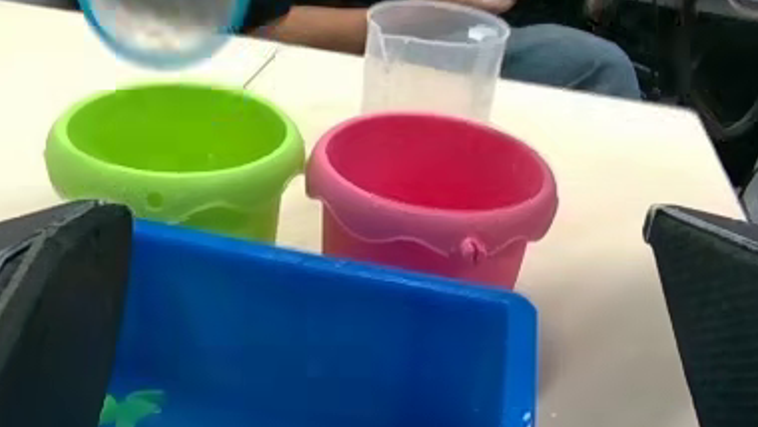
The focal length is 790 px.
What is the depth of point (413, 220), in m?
0.34
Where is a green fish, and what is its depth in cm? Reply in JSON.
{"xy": [124, 414], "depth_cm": 32.0}
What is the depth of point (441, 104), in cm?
55.2
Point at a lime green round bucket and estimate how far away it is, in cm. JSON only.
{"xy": [186, 154], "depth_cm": 44.4}
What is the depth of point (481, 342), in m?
0.30
